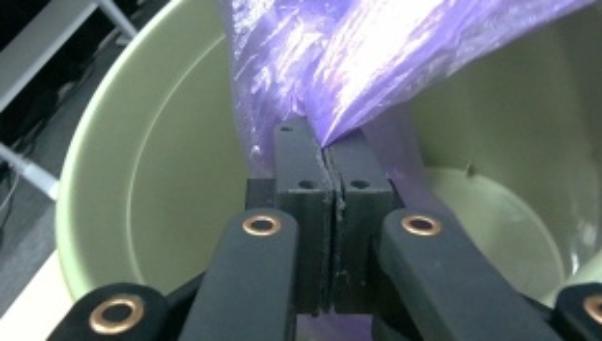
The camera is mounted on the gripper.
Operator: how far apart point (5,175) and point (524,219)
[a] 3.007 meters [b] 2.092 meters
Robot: b
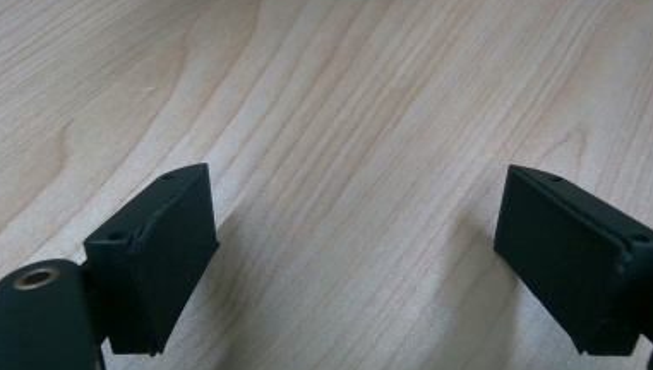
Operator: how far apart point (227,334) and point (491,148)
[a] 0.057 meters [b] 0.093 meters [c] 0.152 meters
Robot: b
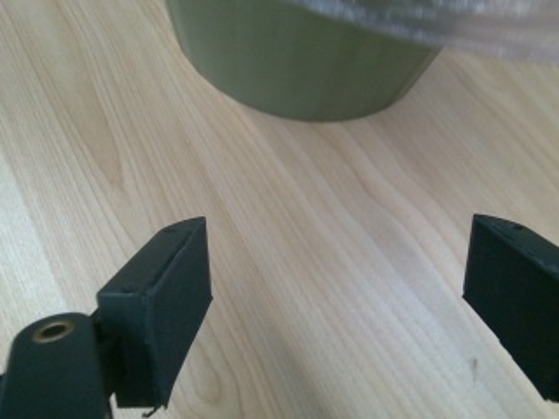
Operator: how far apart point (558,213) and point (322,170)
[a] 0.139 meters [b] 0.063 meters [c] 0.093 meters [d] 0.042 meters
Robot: a
